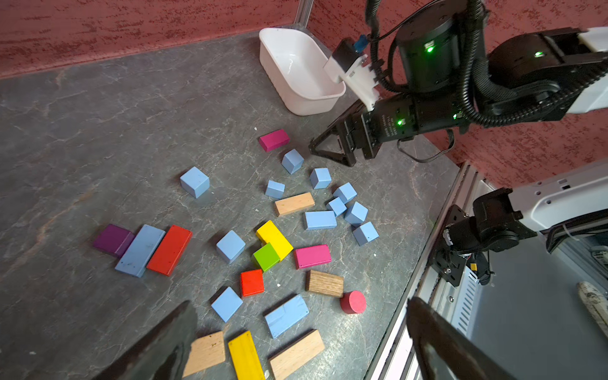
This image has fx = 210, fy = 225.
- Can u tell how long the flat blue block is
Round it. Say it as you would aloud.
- six centimetres
